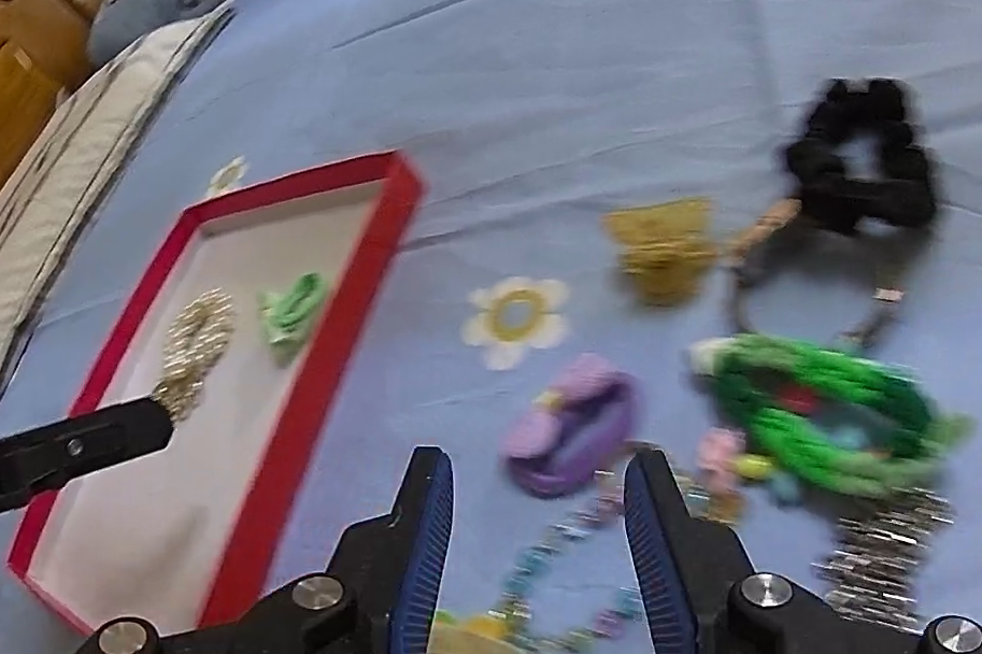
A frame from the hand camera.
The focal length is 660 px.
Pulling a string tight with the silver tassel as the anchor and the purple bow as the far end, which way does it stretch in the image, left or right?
left
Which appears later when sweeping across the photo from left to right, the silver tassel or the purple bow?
the silver tassel
